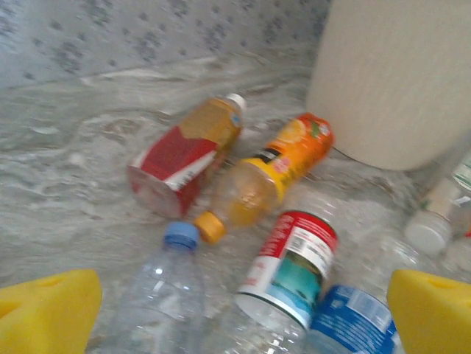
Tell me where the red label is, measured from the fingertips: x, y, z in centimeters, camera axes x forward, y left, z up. (19.8, 5.3, 6.1)
